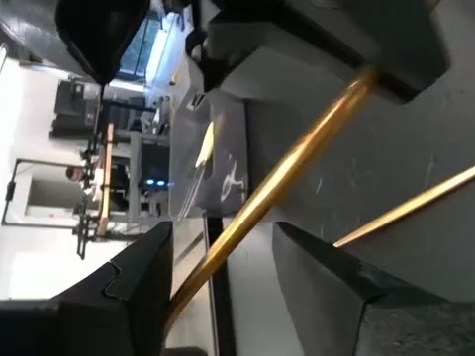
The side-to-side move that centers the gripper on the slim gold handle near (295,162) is two centimetres to the right.
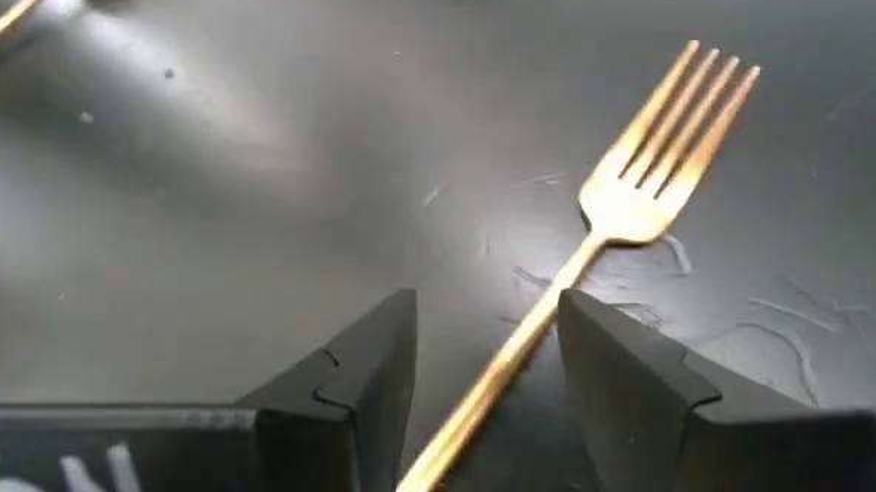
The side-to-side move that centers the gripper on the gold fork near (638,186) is five centimetres to the right.
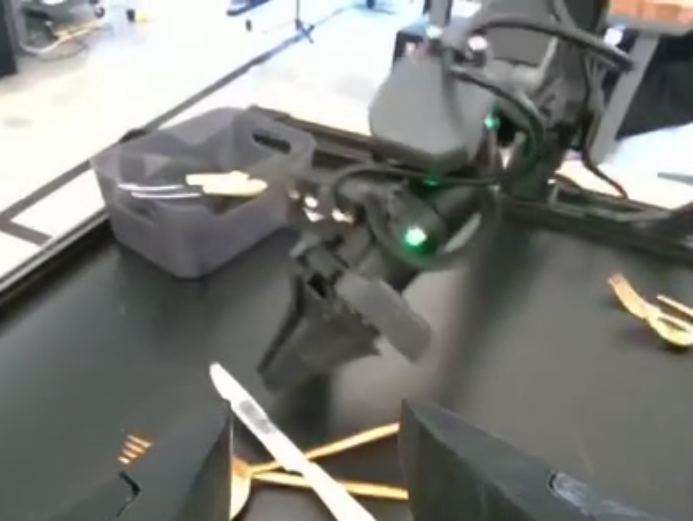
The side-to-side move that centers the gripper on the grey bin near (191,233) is eight centimetres to the left.
